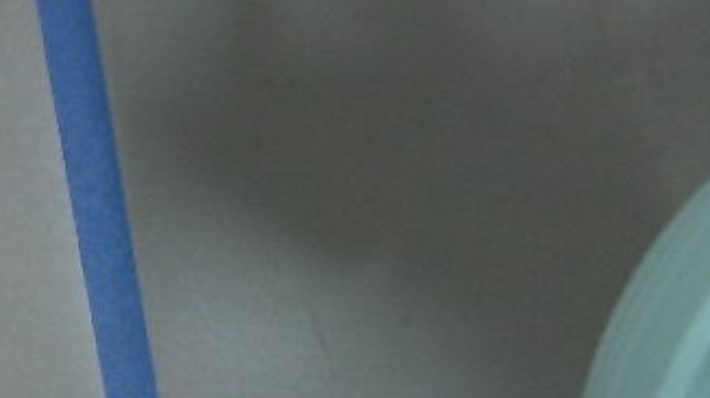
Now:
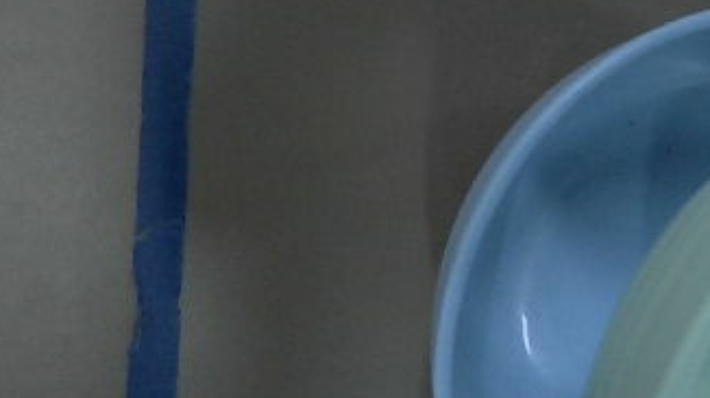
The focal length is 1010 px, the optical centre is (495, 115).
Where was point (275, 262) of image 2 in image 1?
out of view
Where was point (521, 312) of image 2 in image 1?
out of view
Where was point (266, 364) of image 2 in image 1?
out of view
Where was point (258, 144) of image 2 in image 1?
out of view
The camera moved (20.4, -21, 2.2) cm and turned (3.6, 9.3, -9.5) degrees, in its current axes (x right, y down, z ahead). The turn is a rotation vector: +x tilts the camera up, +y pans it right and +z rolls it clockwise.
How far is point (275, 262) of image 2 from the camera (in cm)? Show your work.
Match in image 1: out of view, so can't triangulate
Estimated depth ≈ 22.2 cm
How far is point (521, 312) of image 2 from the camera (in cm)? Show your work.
Match in image 1: out of view, so can't triangulate
Estimated depth ≈ 22.6 cm
